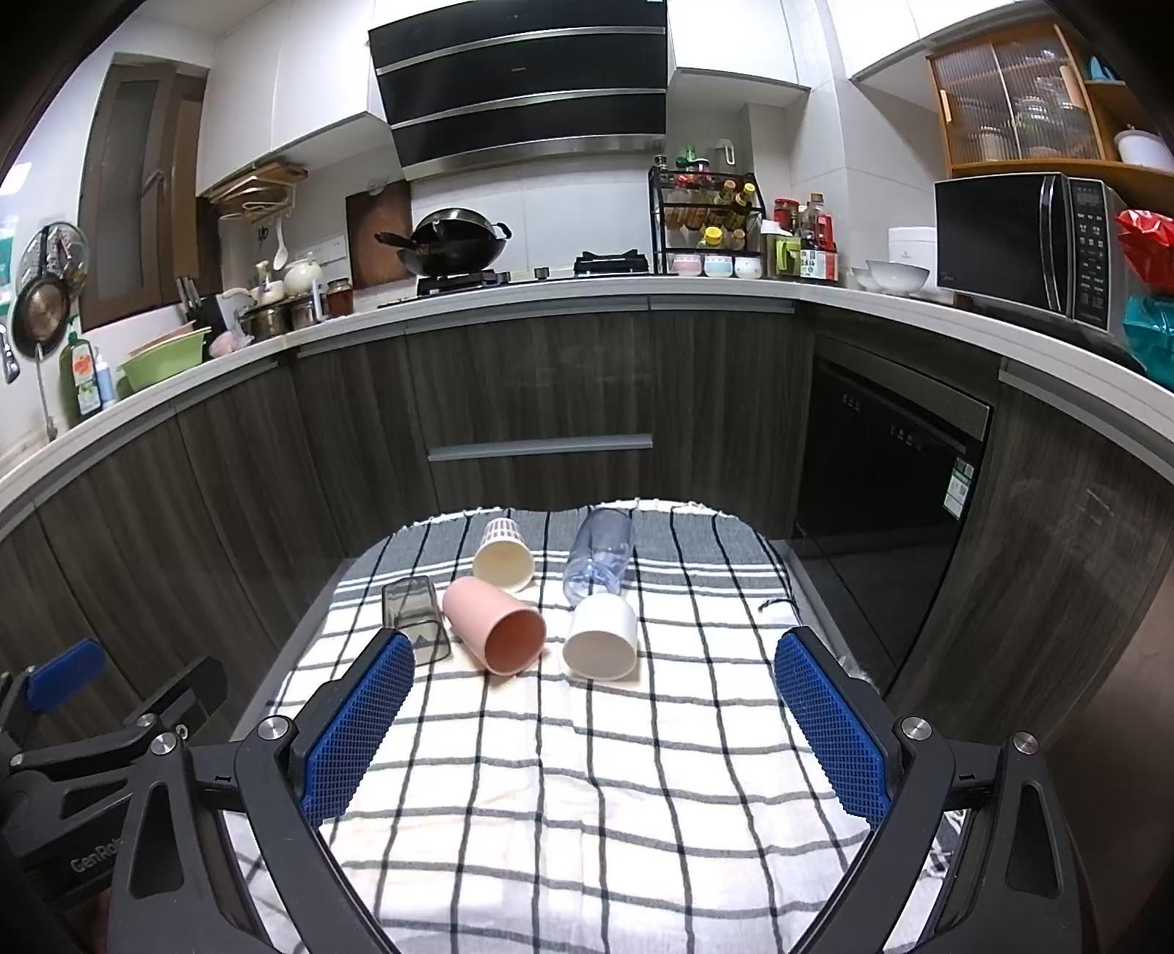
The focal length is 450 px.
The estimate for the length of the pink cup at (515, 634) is one hundred seventeen millimetres.
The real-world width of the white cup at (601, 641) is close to sixty-one millimetres.
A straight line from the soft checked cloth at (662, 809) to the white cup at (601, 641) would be one hundred sixty millimetres long.
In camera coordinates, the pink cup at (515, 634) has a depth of four hundred thirty-nine millimetres.
